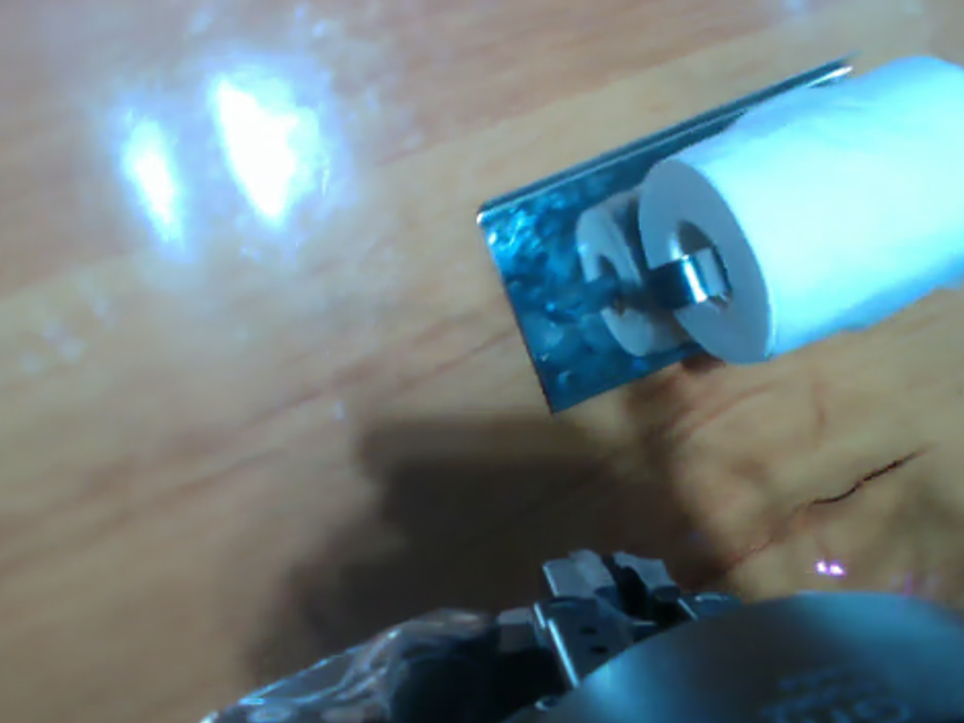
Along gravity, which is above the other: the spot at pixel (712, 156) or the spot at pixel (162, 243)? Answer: the spot at pixel (712, 156)
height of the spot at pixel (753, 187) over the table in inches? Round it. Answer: approx. 4 in
